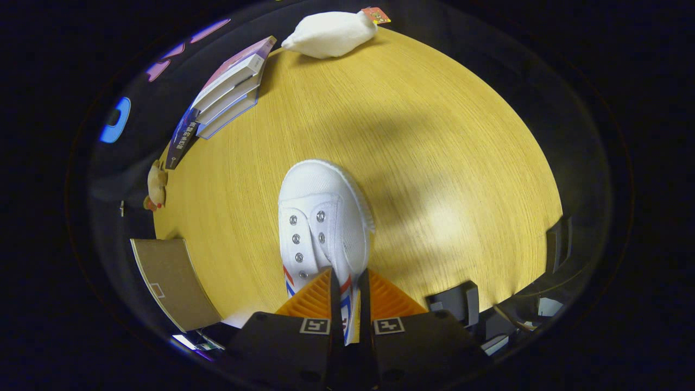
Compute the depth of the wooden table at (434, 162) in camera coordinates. About 6.4 inches.
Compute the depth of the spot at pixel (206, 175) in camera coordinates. About 10.5 inches.
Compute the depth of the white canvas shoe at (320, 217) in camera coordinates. About 5.6 inches.
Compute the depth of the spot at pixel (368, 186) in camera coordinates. About 7.1 inches.
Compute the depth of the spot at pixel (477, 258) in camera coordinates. About 5.6 inches.
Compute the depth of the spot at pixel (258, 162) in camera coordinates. About 8.9 inches.
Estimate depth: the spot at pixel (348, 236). About 5.3 inches.
